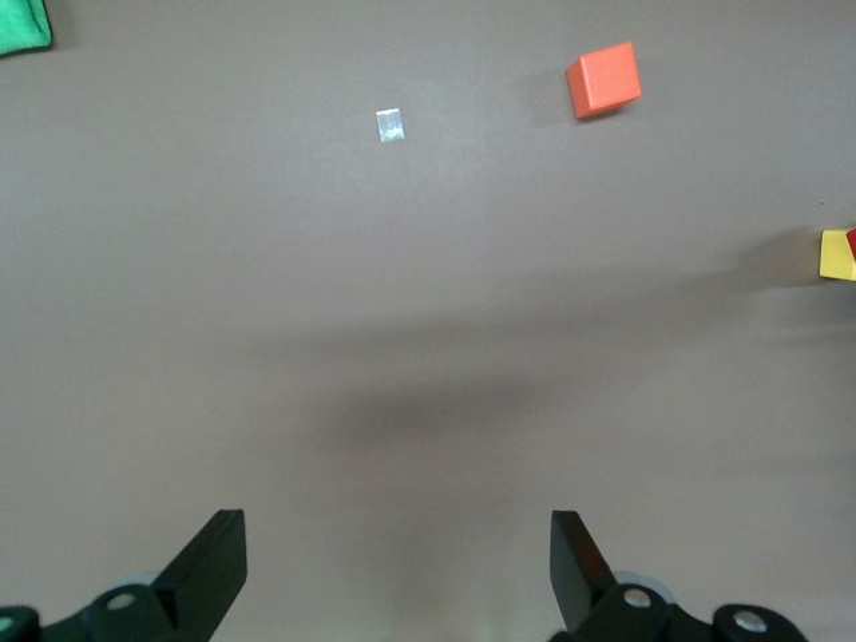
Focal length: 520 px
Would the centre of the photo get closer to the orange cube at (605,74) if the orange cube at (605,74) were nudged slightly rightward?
no

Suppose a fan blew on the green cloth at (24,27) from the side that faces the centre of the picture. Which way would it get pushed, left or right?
left

